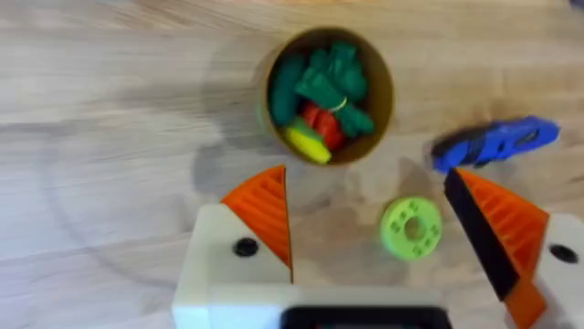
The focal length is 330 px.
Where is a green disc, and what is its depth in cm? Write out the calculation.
Location: (411, 219)
Edges: (411, 197), (411, 260)
Apparent size = 260 - 197 = 63 px
Actual size ≈ 8.6 cm
Distance from the camera = focal length × actual size / apparent size = 330 × 8.6 / 63 = 45.0 cm
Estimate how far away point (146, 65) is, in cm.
36.3
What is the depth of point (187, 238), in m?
0.394
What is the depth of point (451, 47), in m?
0.471
